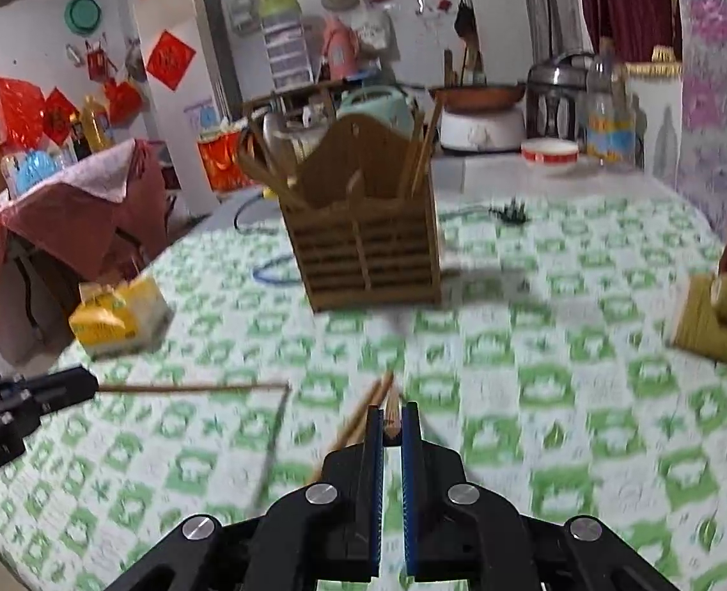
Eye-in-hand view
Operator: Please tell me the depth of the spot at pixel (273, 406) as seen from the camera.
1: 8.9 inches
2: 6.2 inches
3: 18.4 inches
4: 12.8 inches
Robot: 4
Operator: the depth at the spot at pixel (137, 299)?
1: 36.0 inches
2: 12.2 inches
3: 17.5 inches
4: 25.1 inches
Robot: 3
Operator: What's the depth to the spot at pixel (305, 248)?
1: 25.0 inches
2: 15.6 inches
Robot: 2
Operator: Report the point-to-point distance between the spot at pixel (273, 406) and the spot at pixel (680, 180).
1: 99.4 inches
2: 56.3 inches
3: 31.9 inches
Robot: 3
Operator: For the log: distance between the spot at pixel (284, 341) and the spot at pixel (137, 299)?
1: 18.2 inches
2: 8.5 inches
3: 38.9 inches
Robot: 2
